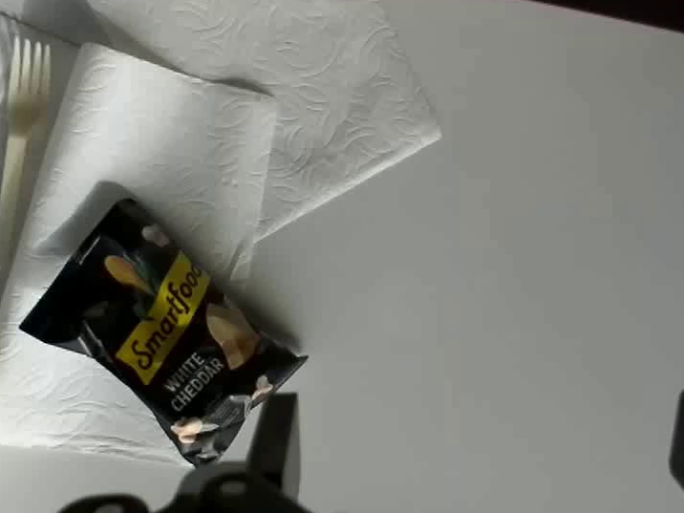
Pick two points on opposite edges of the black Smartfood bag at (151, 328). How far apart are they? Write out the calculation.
Actual span ≈ 15.7 cm
Opposite edges: (70, 258), (248, 413)
Span in pixels = √((248 − 70)² + (413 − 258)²) = 236 px
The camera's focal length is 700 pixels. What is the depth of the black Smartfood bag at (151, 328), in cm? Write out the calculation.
Distance from the camera = focal length × actual span / span in pixels = 700 × 15.7 / 236 = 46.6 cm
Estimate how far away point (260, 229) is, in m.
0.525
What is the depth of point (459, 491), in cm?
59.7
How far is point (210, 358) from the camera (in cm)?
47.7
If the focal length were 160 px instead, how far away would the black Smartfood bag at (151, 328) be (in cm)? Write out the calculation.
Distance from the camera = focal length × actual span / span in pixels = 160 × 15.7 / 236 = 10.6 cm
